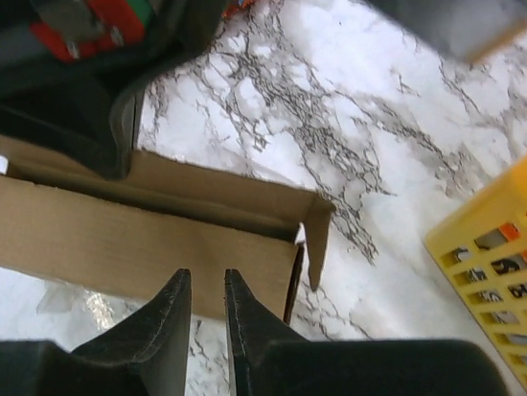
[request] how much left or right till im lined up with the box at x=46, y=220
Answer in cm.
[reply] Something like 8.8 cm to the left.
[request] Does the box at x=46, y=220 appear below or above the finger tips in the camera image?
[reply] In the camera image, the box at x=46, y=220 is above the finger tips.
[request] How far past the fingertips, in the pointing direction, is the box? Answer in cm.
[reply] The box: 5.3 cm.
